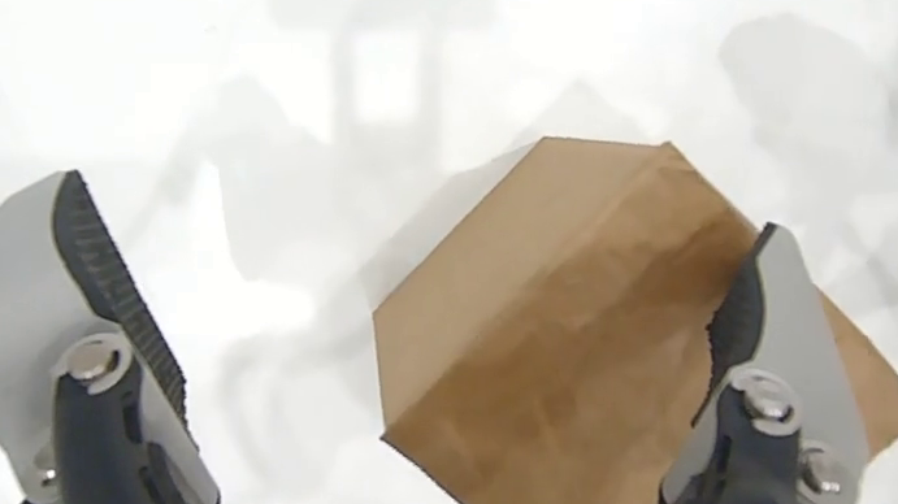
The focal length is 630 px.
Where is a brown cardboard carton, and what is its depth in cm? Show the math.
Location: (542, 352)
Endpoints: (450, 494), (712, 187)
Size in the image = sqrt((712 - 450)**2 + (494 - 187)**2) = 404 px
Real size ~ 7.6 cm
Distance = focal length * real size / size in the image = 630 * 7.6 / 404 = 11.9 cm
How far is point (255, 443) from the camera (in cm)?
20.6
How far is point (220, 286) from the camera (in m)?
0.20
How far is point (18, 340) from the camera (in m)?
0.08
